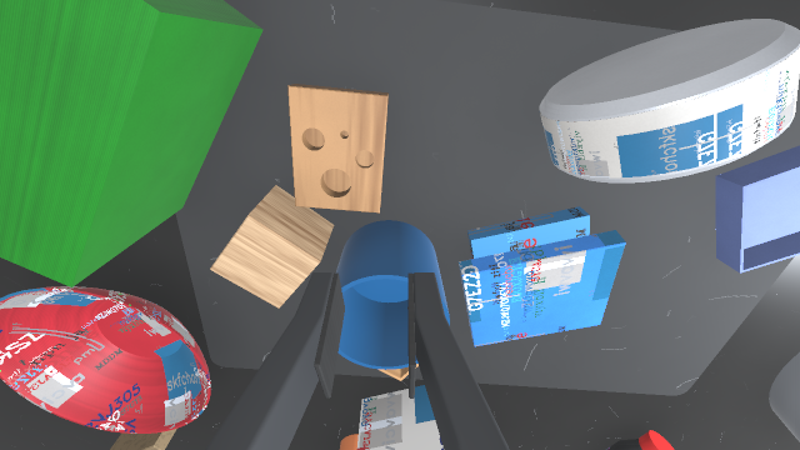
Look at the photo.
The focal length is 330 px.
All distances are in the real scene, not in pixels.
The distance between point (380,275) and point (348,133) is 7.9 cm.
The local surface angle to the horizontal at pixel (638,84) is 90°.
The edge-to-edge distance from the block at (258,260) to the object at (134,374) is 5.8 cm.
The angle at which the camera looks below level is 62°.
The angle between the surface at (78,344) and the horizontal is 40°.
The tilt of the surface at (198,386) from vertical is 43°.
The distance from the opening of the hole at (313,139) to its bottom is 0.8 cm.
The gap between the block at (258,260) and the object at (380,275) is 1.3 cm.
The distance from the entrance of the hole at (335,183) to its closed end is 0.9 cm.
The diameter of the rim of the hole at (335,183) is 1.8 cm.
